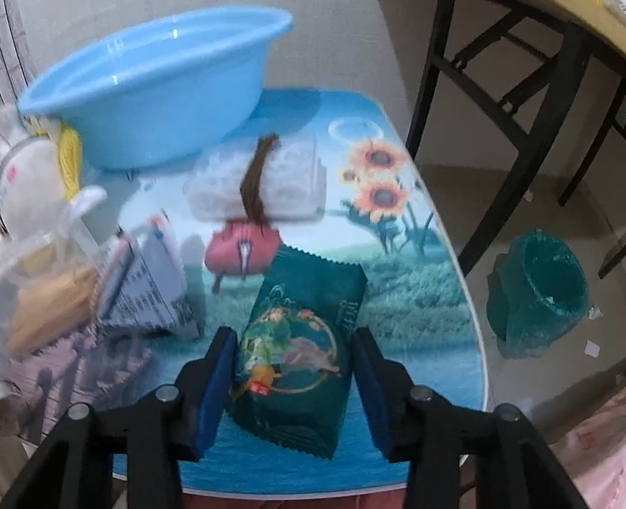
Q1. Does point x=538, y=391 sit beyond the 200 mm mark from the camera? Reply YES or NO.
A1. YES

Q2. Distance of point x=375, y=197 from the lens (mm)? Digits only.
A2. 203

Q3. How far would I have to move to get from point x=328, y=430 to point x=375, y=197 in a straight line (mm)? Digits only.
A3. 150

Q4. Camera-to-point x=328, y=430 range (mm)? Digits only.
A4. 96

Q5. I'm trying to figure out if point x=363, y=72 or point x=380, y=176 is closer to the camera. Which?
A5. point x=380, y=176

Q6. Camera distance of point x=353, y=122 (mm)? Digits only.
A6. 266

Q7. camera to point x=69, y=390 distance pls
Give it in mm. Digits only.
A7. 112

